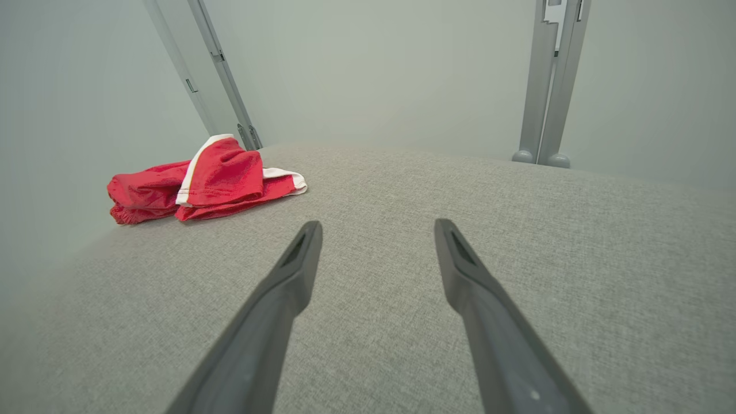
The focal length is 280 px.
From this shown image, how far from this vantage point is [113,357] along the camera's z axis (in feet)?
0.628

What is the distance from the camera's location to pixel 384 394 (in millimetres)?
139

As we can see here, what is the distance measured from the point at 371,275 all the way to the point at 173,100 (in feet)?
2.651

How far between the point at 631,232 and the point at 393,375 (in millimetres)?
191

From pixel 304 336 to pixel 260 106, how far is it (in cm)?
101.8

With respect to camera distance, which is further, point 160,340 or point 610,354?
point 160,340

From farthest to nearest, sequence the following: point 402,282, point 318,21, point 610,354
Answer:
1. point 318,21
2. point 402,282
3. point 610,354

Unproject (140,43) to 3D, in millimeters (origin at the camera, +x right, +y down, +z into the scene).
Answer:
(-542, -385, 647)

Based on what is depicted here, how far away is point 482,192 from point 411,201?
0.213ft

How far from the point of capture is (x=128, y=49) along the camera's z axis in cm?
63.2

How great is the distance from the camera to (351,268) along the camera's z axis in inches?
8.24

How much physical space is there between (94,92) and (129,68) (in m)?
0.094

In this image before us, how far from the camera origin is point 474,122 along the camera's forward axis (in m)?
0.611

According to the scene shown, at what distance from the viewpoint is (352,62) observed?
2.309 ft

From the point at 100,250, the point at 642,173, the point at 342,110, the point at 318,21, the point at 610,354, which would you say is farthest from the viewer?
the point at 342,110

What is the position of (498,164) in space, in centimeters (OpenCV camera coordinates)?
(14.6, -4.6, 31.8)

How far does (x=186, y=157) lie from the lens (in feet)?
2.581

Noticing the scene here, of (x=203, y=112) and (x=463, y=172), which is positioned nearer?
(x=463, y=172)

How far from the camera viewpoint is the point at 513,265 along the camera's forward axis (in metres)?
0.185

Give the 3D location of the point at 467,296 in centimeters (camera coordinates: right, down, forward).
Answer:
(2.8, 2.6, 8.0)

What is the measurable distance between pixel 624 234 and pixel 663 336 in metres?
0.081

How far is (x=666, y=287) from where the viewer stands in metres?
0.154

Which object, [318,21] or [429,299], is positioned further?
[318,21]
